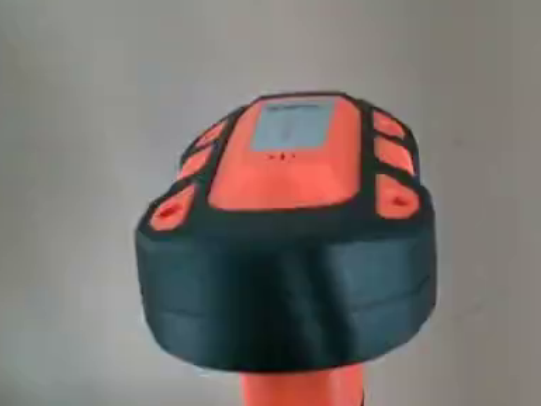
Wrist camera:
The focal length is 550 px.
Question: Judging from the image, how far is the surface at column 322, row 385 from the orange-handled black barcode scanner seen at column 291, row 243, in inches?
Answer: 1.6

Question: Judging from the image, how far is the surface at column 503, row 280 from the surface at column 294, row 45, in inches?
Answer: 7.8

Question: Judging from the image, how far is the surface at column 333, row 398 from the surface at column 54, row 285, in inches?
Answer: 17.1

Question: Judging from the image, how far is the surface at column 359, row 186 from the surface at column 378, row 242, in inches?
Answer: 0.7

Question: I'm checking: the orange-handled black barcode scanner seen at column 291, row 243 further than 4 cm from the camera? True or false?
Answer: True

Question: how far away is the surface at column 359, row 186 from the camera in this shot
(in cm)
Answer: 11.6

